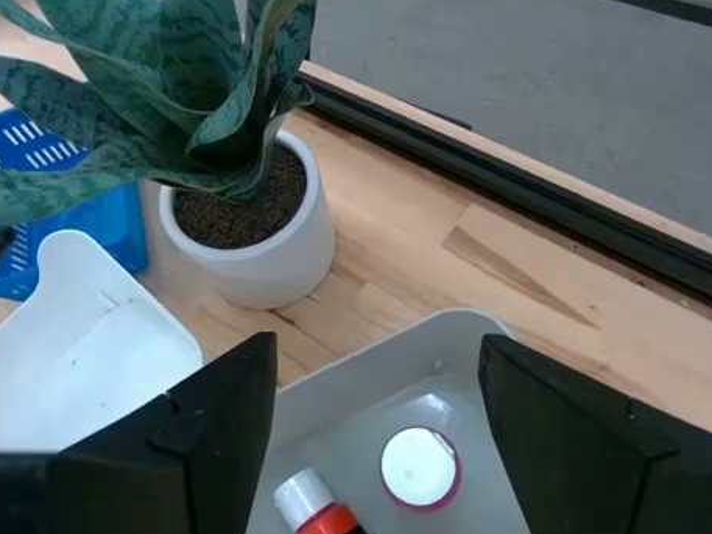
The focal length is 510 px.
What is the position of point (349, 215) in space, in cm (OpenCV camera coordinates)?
(-0.5, -3.6, 35.9)

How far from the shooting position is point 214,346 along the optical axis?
326 millimetres

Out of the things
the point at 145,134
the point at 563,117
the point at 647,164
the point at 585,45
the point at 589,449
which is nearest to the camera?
the point at 589,449

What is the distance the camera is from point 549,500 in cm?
8.0

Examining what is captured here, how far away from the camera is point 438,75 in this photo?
1565 mm

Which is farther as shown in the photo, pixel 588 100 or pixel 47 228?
pixel 588 100

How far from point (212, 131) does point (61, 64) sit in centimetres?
39.3

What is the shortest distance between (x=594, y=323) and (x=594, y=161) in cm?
121.6

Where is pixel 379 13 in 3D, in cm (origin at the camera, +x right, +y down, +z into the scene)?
(7.9, -86.4, 172.3)

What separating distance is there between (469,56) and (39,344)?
5.115ft

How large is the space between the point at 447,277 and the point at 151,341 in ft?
0.652

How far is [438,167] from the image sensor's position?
14.38 inches

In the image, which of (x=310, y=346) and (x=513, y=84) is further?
(x=513, y=84)

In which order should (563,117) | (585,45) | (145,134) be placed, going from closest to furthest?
(145,134) → (563,117) → (585,45)

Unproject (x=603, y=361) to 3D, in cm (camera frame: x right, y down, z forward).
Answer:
(14.2, 5.5, 29.6)

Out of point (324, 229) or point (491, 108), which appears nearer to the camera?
point (324, 229)

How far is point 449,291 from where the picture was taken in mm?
326

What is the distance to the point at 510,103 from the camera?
1.488 metres

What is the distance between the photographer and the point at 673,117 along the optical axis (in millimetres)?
1408

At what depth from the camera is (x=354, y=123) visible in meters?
0.381

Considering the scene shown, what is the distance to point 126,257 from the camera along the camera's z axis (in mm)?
329

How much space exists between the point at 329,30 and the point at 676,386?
5.563 ft

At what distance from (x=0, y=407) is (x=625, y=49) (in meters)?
1.760
